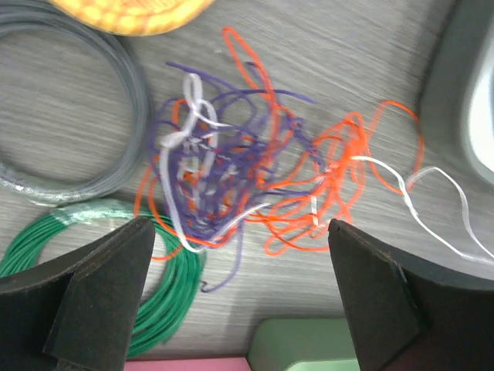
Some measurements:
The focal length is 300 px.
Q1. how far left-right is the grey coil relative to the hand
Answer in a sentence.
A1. With respect to the gripper tips, the lateral displacement of the grey coil is 122 millimetres left.

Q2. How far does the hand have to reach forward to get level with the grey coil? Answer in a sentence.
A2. The forward distance from the fingertips along the approach axis to the grey coil is 99 millimetres.

